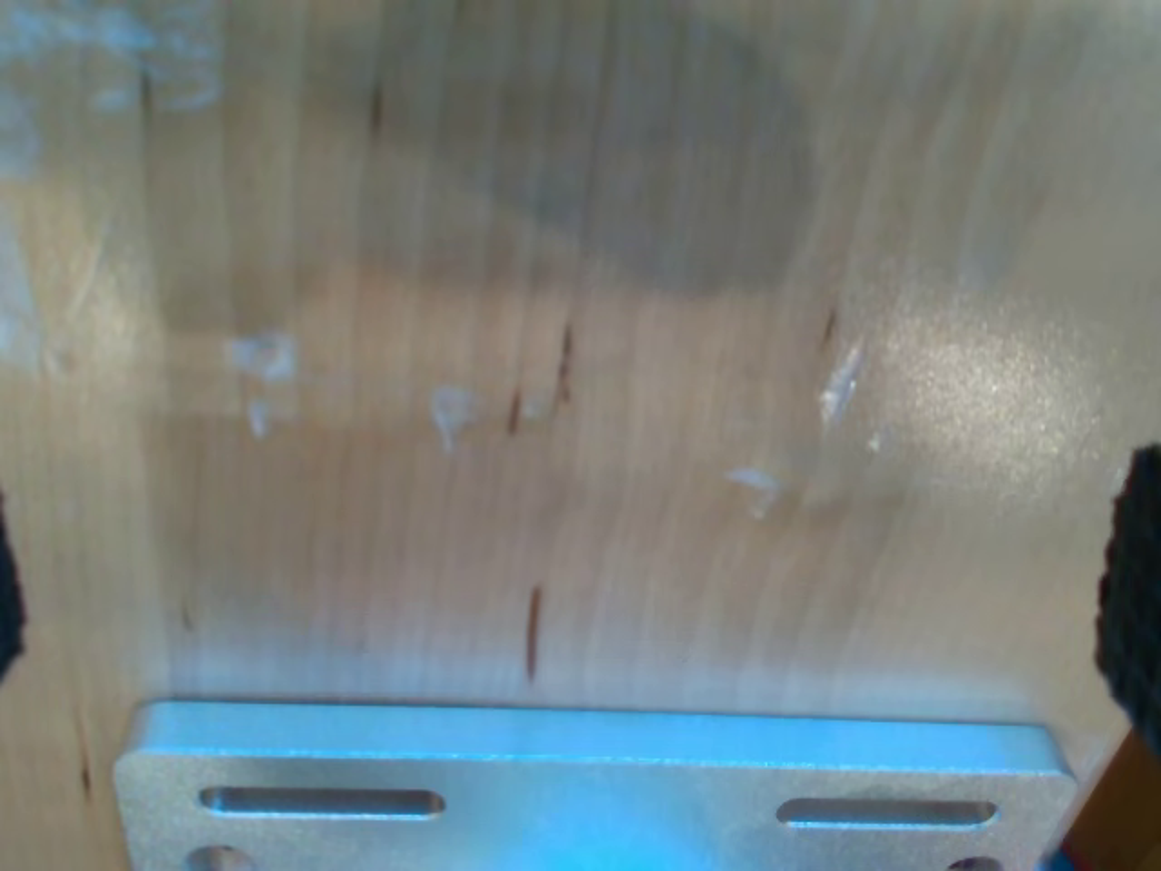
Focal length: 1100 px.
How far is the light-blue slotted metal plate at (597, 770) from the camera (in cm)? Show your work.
Actual span ≈ 13.8 cm
Edges: (117, 785), (1073, 785)
Span in pixels = 1073 - 117 = 956 px
Distance from the camera = focal length × actual span / span in pixels = 1100 × 13.8 / 956 = 15.9 cm
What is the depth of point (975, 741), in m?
0.17
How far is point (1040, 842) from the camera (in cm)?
17.4
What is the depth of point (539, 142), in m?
0.11
